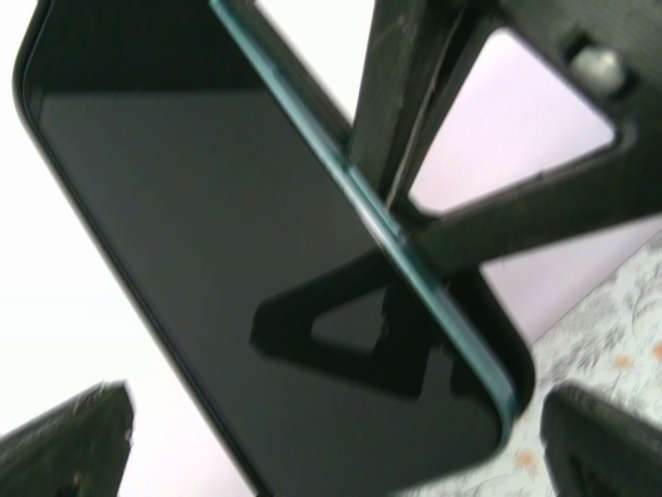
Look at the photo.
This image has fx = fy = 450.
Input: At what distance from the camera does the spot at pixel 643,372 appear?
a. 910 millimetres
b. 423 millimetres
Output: b. 423 millimetres
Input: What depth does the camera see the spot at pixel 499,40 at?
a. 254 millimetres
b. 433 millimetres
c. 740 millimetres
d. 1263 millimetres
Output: b. 433 millimetres
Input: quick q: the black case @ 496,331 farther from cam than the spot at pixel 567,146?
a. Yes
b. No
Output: b. No
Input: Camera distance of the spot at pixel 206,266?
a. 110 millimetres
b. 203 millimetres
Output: a. 110 millimetres
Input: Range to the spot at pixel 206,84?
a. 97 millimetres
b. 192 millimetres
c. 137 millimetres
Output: a. 97 millimetres
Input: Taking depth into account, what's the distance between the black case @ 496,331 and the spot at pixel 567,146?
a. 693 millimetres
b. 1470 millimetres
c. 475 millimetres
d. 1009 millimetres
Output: c. 475 millimetres
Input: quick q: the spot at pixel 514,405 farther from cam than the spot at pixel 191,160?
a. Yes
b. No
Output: b. No
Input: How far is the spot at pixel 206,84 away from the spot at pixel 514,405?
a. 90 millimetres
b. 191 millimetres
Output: a. 90 millimetres
